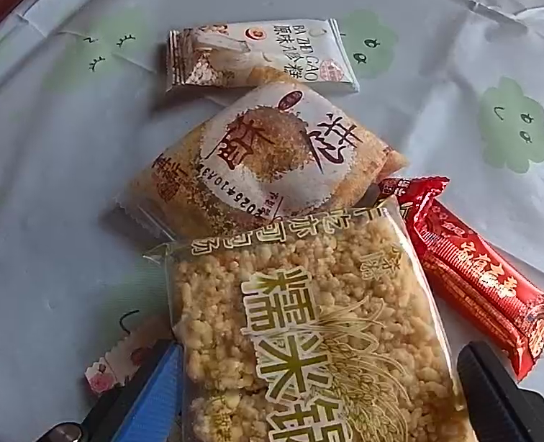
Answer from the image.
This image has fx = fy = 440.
depth reading for the spot at (252, 72) (centimetres) = 19.0
camera-to-spot at (450, 294) distance (centimetres) = 14.7
the spot at (102, 22) depth from viewpoint (centimetres) = 21.8
viewer distance to the spot at (349, 70) (centimetres) = 20.0
